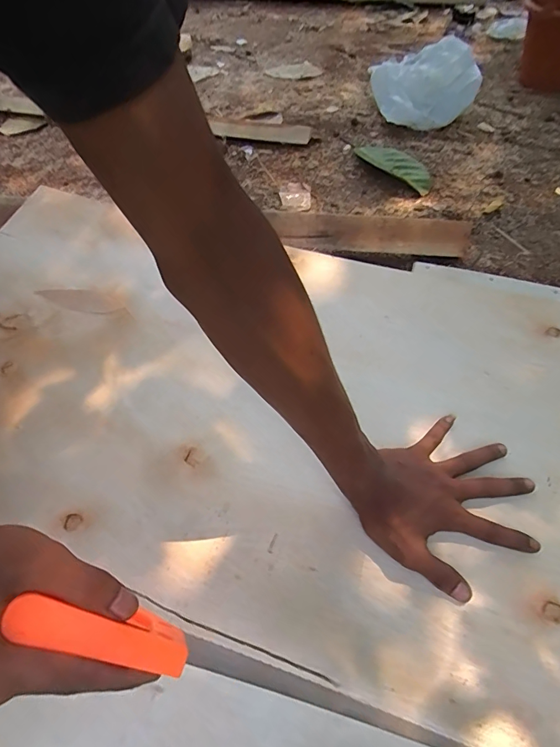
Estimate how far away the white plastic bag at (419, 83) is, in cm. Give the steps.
Edge pixels: (378, 109), (479, 68)
Actual span ≈ 26.3 cm
Apparent span = √((479 - 378)² + (109 - 68)²) = 109 px
Focal length ≈ 420 px
Distance from the camera = focal length · actual span / apparent span = 420 · 26.3 / 109 = 101.3 cm
